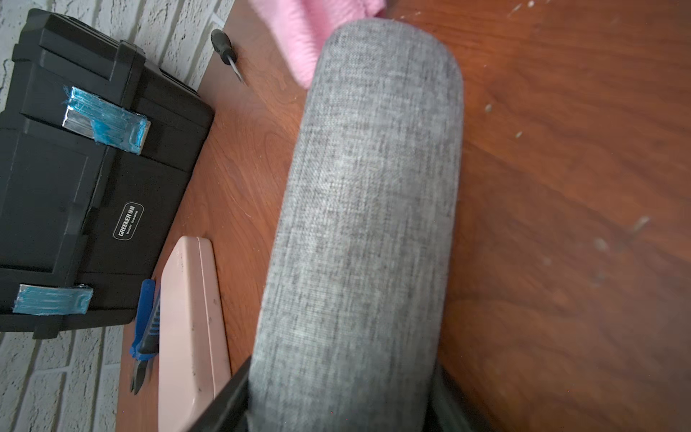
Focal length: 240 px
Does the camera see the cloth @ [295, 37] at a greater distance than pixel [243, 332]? No
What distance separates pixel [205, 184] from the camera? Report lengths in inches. Around 13.1 in
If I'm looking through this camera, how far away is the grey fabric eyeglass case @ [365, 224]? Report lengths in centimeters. Around 7.3 cm
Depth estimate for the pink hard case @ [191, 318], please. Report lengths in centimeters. Around 19.8 cm
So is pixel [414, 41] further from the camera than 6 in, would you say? No
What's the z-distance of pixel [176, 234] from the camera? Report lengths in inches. Around 14.9 in
